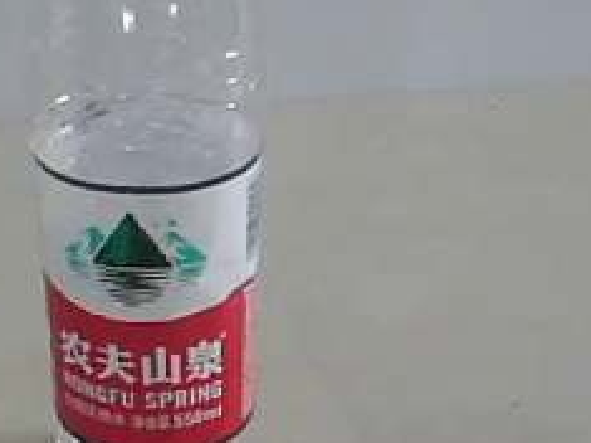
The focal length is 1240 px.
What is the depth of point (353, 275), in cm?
52.1
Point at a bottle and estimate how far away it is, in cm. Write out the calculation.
Location: (144, 71)
Opposite edges: (38, 186), (257, 186)
Size in pixels = 257 - 38 = 219 px
Actual size ~ 6.0 cm
Depth = focal length * actual size / size in pixels = 1240 * 6.0 / 219 = 34.0 cm
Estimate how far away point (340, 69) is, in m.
0.660
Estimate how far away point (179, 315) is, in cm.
34.6
